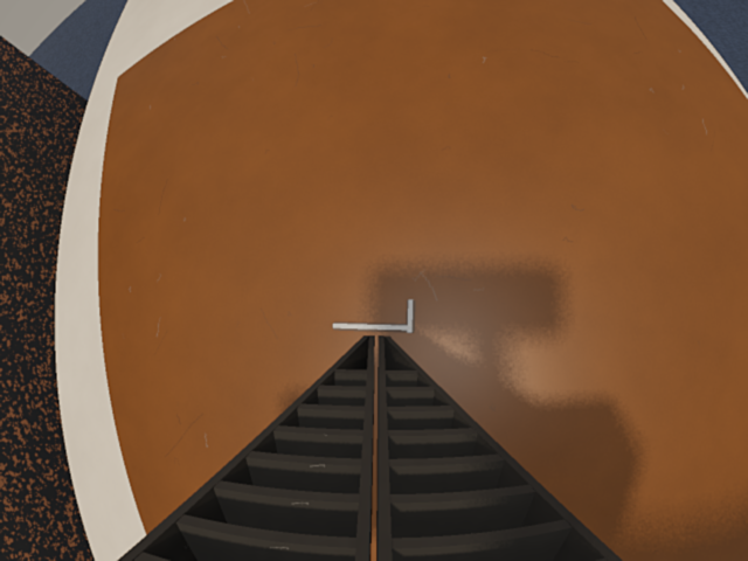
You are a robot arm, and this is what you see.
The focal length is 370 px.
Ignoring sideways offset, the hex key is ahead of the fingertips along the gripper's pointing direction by 4 cm.
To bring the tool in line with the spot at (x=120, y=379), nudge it left.
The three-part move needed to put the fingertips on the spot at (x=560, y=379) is 7 cm to the right, 2 cm down and 2 cm forward.
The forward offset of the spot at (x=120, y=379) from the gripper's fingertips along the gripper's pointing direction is 5 cm.
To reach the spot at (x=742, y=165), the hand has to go right.
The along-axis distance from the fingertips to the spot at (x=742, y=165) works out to 4 cm.
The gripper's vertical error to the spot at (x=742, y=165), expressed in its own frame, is 8 cm up.
